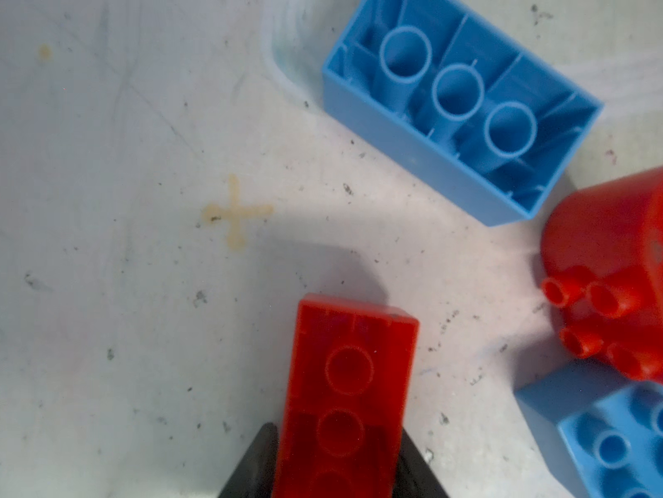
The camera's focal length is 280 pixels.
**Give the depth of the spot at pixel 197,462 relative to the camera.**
roughly 0.091 m

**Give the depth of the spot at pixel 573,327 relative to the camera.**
roughly 0.087 m

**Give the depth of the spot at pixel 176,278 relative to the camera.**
roughly 0.093 m

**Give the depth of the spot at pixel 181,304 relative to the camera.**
roughly 0.093 m

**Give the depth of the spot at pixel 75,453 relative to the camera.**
roughly 0.092 m

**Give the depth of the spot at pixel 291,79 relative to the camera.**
roughly 0.095 m

